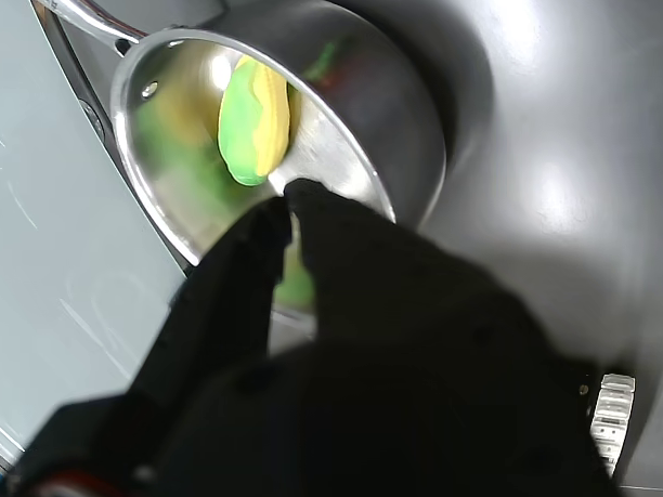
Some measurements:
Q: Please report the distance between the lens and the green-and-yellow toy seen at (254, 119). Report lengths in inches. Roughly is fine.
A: 12
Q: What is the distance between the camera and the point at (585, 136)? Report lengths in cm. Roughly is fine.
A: 22
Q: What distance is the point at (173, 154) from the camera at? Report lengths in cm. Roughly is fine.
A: 34
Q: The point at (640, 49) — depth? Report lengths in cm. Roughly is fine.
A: 17
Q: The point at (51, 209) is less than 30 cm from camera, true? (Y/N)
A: N.
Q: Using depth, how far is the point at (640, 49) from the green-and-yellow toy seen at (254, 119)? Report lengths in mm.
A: 247
